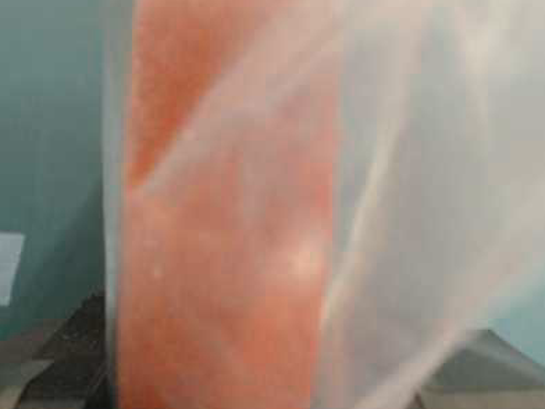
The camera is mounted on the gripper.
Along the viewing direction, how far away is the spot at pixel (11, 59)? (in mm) Approximately 211 millimeters.
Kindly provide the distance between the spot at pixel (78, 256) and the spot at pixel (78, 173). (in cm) Approximately 2 centimeters.
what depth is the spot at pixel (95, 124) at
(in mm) Approximately 203 millimeters.
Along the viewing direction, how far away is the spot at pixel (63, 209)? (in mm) Approximately 193 millimeters.
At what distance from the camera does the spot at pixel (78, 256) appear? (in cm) Approximately 19 centimeters.
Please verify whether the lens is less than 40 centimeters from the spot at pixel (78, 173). Yes.
